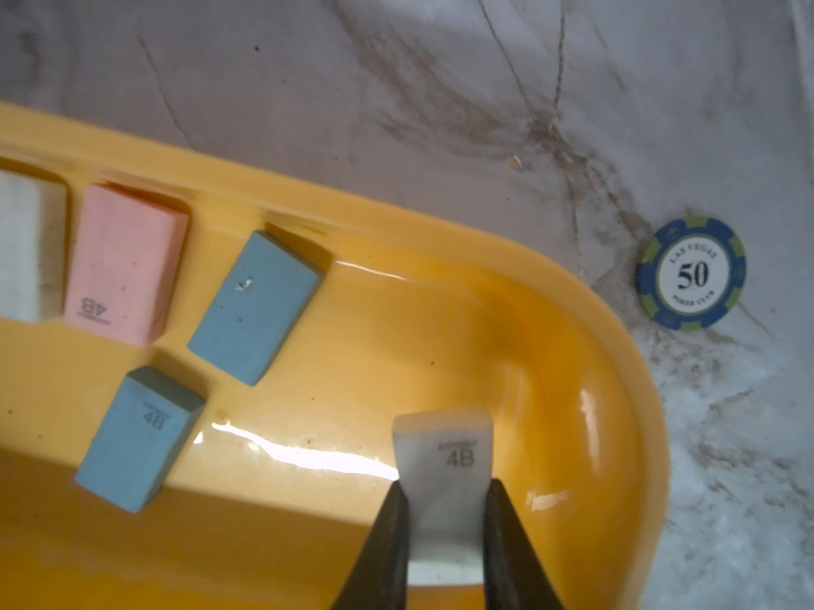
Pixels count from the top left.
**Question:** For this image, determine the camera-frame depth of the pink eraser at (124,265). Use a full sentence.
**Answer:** The camera is separated from the pink eraser at (124,265) by 10.7cm.

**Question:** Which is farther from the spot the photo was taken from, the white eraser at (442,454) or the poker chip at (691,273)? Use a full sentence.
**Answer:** Out of the white eraser at (442,454) and the poker chip at (691,273), the one further from the camera is the poker chip.

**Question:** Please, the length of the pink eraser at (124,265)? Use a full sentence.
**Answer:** The maximum extent of the pink eraser at (124,265) is roughly 4.5cm.

